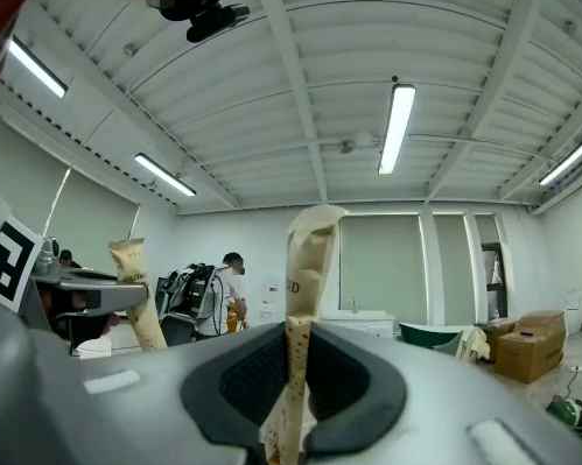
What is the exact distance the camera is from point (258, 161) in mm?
2529

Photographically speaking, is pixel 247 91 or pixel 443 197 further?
pixel 443 197

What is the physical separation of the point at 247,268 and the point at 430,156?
11.696 ft

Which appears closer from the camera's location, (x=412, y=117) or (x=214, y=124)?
(x=412, y=117)

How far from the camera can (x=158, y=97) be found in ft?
4.658

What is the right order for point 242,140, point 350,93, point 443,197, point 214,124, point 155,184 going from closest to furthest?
point 350,93 → point 214,124 → point 242,140 → point 443,197 → point 155,184

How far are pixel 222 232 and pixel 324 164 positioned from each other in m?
2.533

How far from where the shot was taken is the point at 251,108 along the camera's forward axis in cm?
167.5

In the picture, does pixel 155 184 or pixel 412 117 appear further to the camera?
pixel 155 184

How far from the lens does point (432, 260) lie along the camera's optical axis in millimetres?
2506

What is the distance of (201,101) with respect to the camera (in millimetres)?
1561

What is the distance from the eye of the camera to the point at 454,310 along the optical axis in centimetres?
220.8

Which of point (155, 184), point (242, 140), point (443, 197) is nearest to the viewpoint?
point (242, 140)

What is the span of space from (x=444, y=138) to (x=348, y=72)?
4.087 feet

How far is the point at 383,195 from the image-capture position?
284.0 centimetres

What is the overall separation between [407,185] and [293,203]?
210.1 cm

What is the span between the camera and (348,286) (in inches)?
111.43

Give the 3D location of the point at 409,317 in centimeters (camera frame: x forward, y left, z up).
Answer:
(241.2, -196.6, -141.8)

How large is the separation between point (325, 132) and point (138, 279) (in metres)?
2.221

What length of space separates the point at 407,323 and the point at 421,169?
250.2 cm

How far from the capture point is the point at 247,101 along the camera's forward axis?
1.592 m

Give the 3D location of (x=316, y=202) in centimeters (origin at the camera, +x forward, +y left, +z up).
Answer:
(316.1, -46.4, 55.3)

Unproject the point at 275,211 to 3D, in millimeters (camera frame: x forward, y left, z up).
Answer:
(3553, 308, 425)
